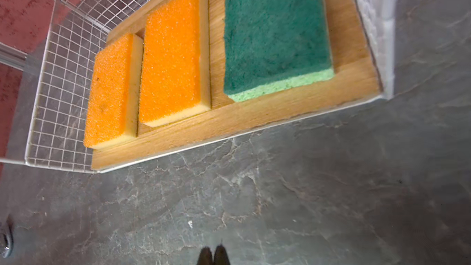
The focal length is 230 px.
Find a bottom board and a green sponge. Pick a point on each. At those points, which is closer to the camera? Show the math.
Bottom board: at (233, 119), depth ≈ 18.4 cm
Green sponge: at (277, 38), depth ≈ 15.2 cm
Compare the depths: 15.2 < 18.4
Closer: green sponge
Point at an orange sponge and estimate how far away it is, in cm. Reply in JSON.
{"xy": [175, 94], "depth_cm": 20.0}
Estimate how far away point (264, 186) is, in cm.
17.1
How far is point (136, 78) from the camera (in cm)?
26.3
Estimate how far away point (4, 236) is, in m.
0.409
